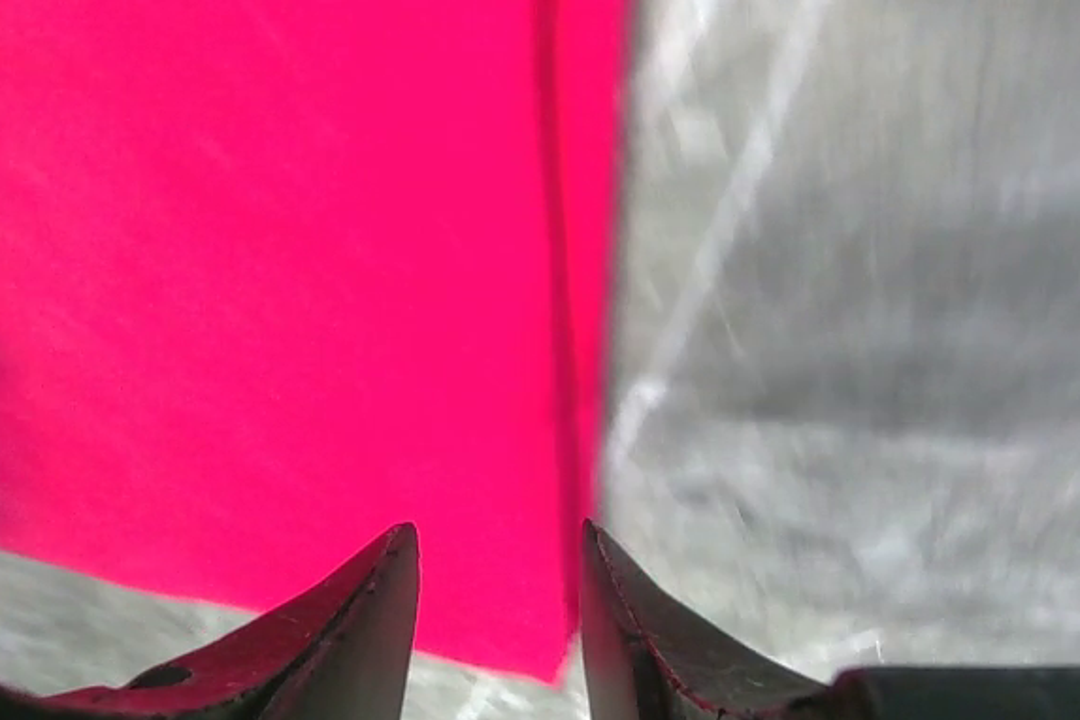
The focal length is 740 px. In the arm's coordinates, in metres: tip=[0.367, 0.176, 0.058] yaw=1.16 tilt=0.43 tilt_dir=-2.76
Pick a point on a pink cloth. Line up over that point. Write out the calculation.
Pink cloth: pixel (257, 262)
Spot straight below the gripper: (552, 440)
Gap right in the picture ≈ -0.074 m
Gap up in the picture ≈ 0.038 m
Picture right, in the arm's axes = (cos(yaw), sin(yaw)) = (cos(1.16), sin(1.16)) = (0.399, 0.917)
Picture up, in the arm's axes = (-sin(yaw), cos(yaw)) = (-0.917, 0.399)
Move = gap right * picture right + gap up * picture up = -0.074 * (0.399, 0.917) + 0.038 * (-0.917, 0.399) = (-0.064, -0.053) m
Target = tip + move = (0.367, 0.176) + (-0.064, -0.053) = (0.303, 0.123) m
Length of the move = sqrt((-0.064)^2 + (-0.053)^2) = 0.083 m
Lined up to begin with (within 0.02 m)? 0.083 >= 0.02, so no
